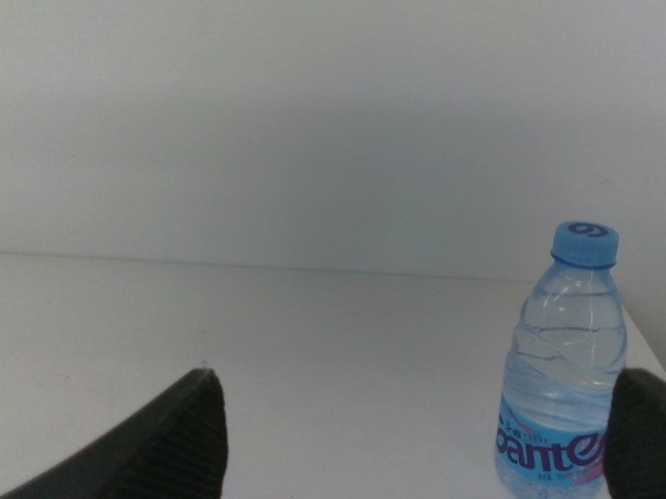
Q1. Reading the image from its top edge downward, does the blue cap seen at (586, 241) come before the bottle seen at (565, 362)?
A1. yes

Q2. In image coordinates where y increases downward, which object has the bigger y value: the blue cap seen at (586, 241) or the bottle seen at (565, 362)?
A2. the bottle

